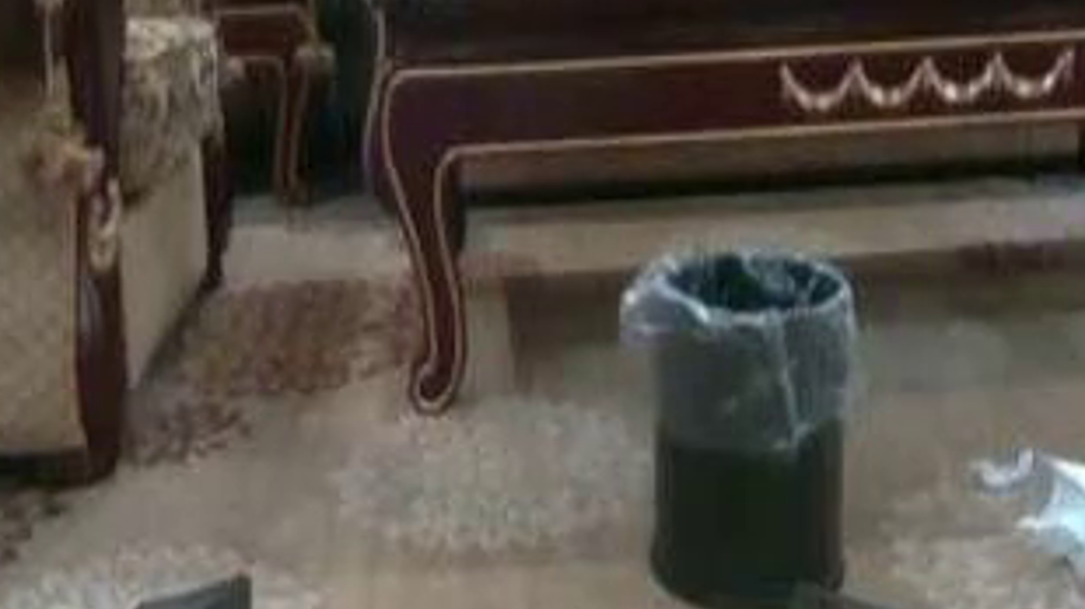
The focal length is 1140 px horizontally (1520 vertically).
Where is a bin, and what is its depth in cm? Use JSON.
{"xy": [747, 425], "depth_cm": 118.4}
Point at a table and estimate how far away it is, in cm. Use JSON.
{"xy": [908, 50], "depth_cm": 169.3}
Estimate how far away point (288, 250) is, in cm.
258.8
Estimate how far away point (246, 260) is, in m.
2.526
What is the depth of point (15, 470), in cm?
163.0
